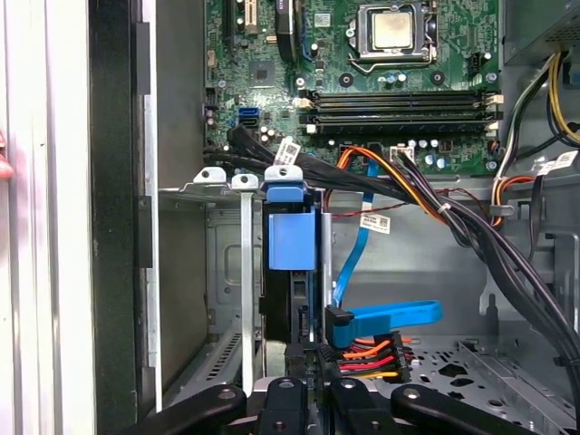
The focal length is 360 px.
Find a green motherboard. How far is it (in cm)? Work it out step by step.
Position in the image: (248, 74)
Endpoints: (207, 87), (498, 87)
Size in pixels = 498 - 207 = 291 px
Physical size ~ 24.3 cm
Distance = focal length * physical size / size in pixels = 360 * 24.3 / 291 = 30.1 cm
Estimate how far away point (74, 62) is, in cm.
33.6
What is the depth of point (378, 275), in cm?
32.2
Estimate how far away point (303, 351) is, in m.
0.150
